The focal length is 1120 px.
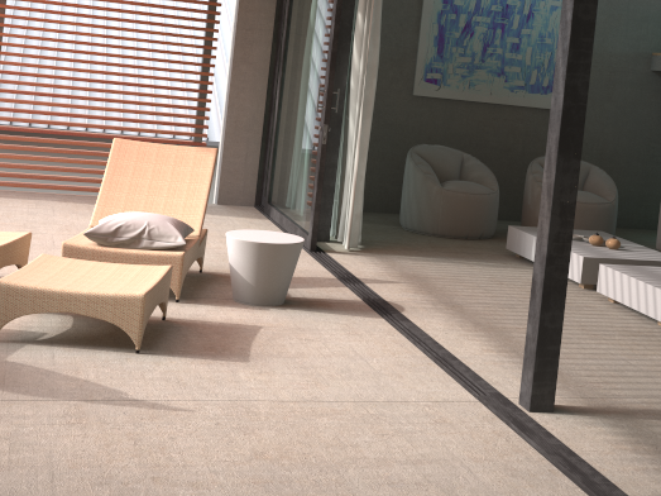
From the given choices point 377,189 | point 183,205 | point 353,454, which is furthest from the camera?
point 377,189

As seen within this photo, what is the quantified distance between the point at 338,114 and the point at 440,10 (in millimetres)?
2700

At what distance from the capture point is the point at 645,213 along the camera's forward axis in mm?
12240

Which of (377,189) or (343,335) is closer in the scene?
(343,335)

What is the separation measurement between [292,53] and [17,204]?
8.79 feet

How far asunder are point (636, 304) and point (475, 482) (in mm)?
3505

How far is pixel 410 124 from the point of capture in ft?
37.5

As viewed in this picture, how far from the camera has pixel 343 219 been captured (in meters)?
9.28

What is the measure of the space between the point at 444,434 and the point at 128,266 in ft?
7.35

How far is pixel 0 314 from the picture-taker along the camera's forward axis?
5.58m

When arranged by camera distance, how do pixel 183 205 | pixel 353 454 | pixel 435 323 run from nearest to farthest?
1. pixel 353 454
2. pixel 435 323
3. pixel 183 205

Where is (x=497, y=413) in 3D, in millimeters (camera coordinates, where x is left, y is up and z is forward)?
(-746, -728, 5078)

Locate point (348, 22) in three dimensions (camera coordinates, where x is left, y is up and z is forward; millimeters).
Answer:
(-134, 1834, 9025)

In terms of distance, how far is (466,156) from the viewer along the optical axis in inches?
427

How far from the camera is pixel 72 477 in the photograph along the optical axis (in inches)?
159

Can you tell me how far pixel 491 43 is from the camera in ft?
37.5

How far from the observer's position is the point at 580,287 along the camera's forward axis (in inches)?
328

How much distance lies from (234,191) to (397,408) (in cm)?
629

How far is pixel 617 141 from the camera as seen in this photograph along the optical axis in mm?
12012

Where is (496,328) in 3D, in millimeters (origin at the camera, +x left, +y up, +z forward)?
(-987, -476, 6727)

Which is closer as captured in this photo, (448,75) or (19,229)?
(19,229)

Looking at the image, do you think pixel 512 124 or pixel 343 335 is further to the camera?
pixel 512 124

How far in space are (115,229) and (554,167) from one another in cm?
289
